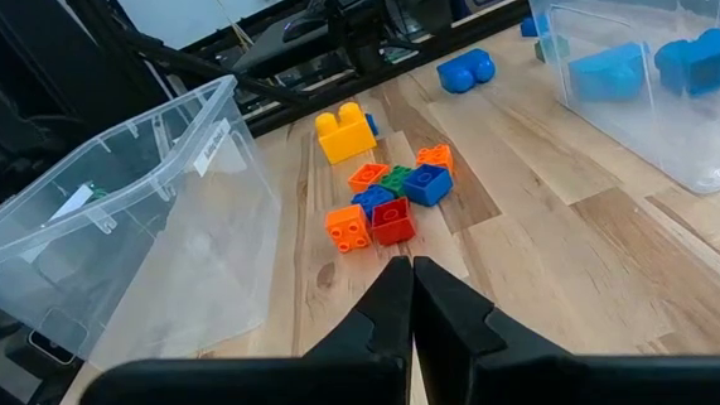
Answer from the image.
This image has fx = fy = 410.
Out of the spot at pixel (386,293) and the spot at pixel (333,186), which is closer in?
The spot at pixel (386,293)

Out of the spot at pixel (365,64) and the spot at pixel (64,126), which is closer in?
The spot at pixel (365,64)

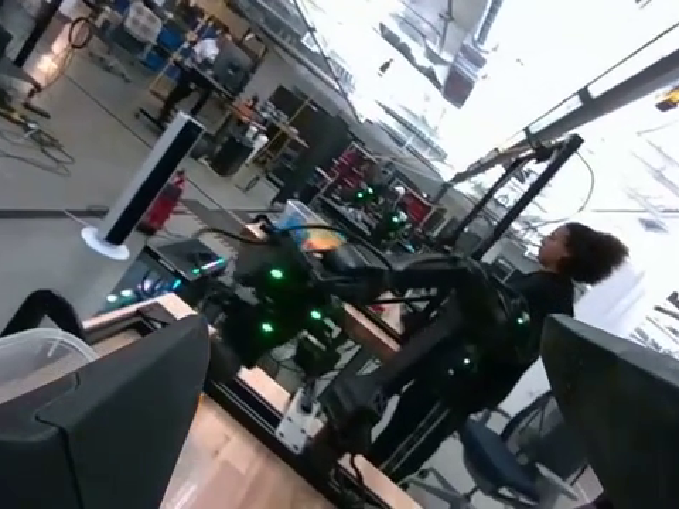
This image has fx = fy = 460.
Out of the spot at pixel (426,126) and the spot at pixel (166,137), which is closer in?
The spot at pixel (166,137)

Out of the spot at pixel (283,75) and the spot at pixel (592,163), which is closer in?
The spot at pixel (592,163)

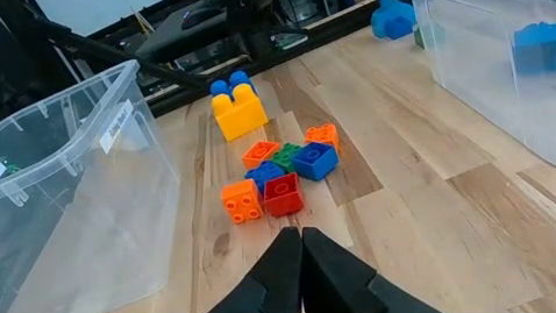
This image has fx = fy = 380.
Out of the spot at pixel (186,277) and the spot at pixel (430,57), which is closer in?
The spot at pixel (186,277)

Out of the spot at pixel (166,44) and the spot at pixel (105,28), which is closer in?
The spot at pixel (166,44)

